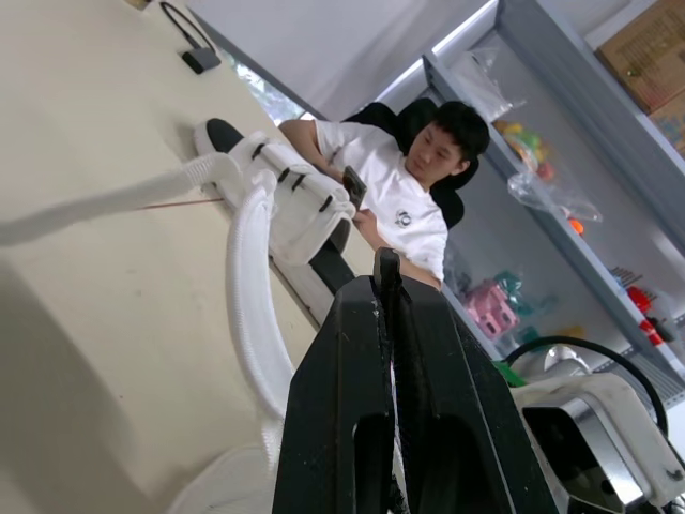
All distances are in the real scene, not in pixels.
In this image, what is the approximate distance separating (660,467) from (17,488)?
20.4 cm

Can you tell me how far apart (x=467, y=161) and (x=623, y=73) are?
63.3cm

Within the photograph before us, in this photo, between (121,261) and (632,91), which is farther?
(632,91)

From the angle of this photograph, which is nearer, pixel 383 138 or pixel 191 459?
pixel 191 459

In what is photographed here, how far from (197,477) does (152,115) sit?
264mm

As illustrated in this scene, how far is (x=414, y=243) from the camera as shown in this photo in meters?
1.189

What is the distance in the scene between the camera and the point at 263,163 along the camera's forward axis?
0.322 m

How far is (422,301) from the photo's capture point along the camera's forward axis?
80mm

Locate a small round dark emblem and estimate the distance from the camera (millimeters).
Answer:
(405, 217), 1194 millimeters

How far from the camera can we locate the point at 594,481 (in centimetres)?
15.7

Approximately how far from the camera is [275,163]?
1.052ft

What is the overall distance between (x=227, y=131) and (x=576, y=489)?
337mm

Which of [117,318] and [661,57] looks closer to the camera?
[117,318]

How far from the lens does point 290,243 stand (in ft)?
1.060

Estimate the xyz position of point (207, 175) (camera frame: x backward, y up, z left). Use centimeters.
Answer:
(-13.3, 2.6, 4.3)

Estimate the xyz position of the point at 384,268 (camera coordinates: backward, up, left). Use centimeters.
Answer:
(-9.2, -0.2, -0.9)

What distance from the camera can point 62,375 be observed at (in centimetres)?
13.8

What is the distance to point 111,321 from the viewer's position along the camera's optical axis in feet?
0.550
